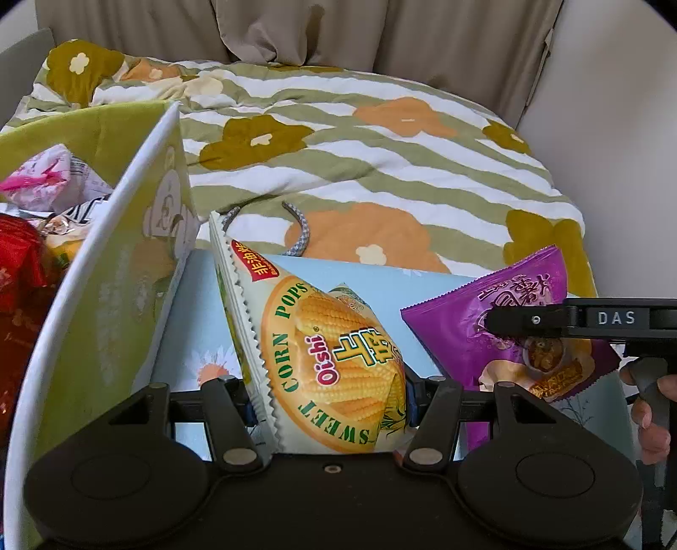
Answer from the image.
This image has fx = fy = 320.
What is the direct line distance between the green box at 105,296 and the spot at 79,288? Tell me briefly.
roughly 2.2 centimeters
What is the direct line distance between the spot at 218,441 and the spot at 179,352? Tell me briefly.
roughly 15.0 centimeters
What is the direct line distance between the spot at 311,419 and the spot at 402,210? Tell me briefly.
roughly 52.0 centimeters
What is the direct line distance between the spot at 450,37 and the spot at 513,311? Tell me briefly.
roughly 119.2 centimeters
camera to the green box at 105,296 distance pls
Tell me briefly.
Its depth is about 10.8 centimeters.
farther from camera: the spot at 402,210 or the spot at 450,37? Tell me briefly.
The spot at 450,37 is further away.
